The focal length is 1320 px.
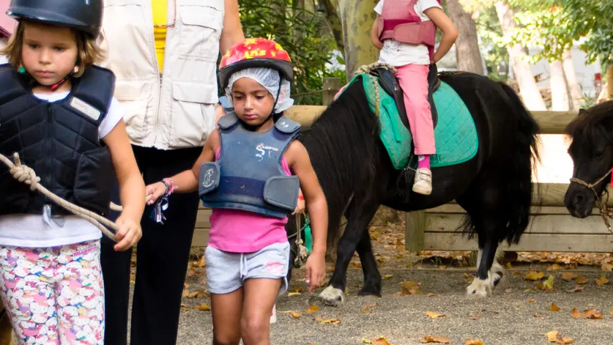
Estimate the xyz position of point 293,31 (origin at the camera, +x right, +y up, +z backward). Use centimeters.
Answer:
(-13, 139, -1300)

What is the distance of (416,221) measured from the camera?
9.86m

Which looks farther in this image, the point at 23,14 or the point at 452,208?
the point at 452,208

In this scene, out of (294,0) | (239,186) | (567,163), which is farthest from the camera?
(567,163)

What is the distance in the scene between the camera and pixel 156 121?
479 centimetres

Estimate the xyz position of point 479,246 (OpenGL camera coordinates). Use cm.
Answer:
(120, -51, -917)

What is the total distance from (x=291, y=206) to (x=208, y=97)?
1.65ft

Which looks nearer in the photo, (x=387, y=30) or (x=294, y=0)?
(x=387, y=30)

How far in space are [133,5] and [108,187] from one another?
100 cm

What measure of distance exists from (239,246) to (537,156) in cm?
460

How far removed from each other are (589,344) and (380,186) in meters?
1.94

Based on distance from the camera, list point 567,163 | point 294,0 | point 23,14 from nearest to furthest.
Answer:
1. point 23,14
2. point 294,0
3. point 567,163

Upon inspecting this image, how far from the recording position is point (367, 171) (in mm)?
8103

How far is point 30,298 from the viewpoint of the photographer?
380 cm

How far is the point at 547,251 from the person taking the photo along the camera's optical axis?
10139 mm

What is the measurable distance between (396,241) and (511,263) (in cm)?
189

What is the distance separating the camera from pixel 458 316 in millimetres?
7847

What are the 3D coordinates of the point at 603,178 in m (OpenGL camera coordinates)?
(1.95, -0.04, -8.68)

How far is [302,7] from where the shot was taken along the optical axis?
1362 cm

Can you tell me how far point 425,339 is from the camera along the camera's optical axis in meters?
7.03

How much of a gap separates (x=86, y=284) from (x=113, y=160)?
1.24 ft

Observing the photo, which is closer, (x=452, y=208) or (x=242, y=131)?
(x=242, y=131)

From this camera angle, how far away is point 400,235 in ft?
41.1
